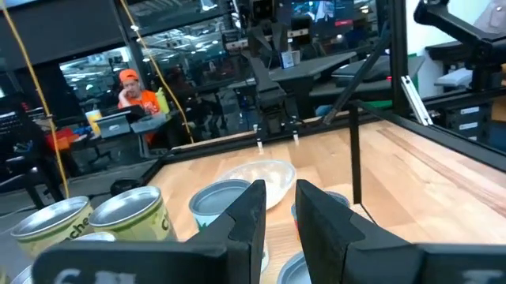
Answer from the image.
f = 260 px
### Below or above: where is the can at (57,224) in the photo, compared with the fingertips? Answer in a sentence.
In the photo, the can at (57,224) is below the fingertips.

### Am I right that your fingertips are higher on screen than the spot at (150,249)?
Yes.

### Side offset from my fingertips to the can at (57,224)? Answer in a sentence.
The TCP must translate sideways to align with the can at (57,224), by 20.5 cm to the left.

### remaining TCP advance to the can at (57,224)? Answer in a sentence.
The remaining forward travel before the fingers are even with the can at (57,224) is 11.0 cm.

